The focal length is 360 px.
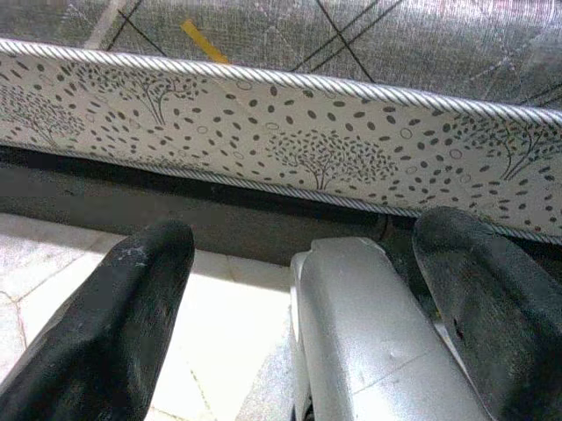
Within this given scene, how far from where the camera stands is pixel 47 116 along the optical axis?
373 millimetres

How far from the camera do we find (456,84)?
0.22 metres

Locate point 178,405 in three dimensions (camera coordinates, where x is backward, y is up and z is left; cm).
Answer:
(-47.8, -26.0, 14.0)

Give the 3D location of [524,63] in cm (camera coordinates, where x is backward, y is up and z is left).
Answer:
(-20.6, 8.7, -14.0)

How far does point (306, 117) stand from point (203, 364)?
384 millimetres

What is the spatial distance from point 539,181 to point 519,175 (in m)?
0.02

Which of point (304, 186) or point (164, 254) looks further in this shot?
point (304, 186)

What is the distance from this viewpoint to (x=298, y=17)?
0.724 ft

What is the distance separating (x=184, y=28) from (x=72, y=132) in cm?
22.2

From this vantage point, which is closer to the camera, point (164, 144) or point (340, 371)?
point (340, 371)

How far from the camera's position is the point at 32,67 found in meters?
0.31

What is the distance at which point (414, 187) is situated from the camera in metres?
0.32

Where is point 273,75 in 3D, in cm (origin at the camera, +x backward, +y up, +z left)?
(-24.4, 9.3, 0.7)

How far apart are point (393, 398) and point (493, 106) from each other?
0.19 metres

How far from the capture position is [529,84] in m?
0.21

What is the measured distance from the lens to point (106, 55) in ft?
0.92

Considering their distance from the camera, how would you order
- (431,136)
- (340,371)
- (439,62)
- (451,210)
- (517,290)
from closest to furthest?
(517,290), (451,210), (340,371), (439,62), (431,136)

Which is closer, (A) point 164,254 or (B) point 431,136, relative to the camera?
(A) point 164,254

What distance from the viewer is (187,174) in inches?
15.96

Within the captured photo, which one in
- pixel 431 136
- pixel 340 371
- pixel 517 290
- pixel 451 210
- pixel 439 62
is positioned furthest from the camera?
pixel 431 136

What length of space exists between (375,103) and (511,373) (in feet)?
0.68

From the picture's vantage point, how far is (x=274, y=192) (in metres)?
0.40

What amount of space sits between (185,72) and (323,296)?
0.19 m
